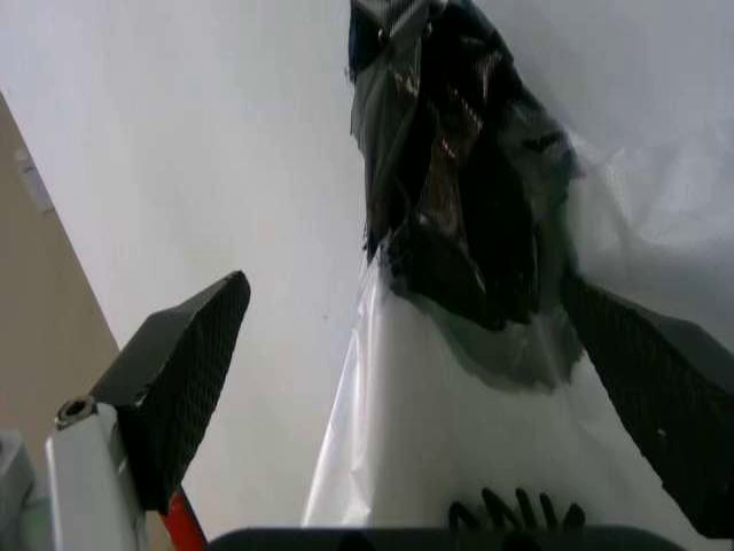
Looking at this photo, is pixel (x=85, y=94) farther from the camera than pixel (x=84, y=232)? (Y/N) N
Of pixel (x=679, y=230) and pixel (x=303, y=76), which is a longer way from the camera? pixel (x=303, y=76)
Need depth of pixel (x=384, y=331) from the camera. 5.9 inches
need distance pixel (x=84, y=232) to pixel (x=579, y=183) 28.8 inches
